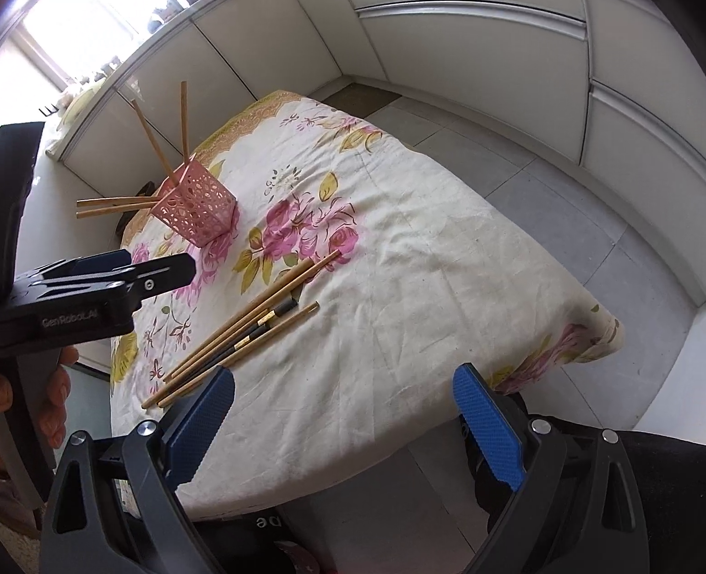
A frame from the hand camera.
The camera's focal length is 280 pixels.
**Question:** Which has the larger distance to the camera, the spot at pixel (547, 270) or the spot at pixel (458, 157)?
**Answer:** The spot at pixel (458, 157).

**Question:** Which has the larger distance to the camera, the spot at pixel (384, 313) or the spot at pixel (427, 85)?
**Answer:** The spot at pixel (427, 85).

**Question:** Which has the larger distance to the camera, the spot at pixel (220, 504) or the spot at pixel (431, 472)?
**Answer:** The spot at pixel (431, 472).

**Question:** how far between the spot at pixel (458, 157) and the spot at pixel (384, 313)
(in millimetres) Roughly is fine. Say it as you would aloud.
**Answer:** Six hundred forty-eight millimetres.

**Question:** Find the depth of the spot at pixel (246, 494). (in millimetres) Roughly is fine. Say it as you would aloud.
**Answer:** One hundred seventy-seven millimetres.

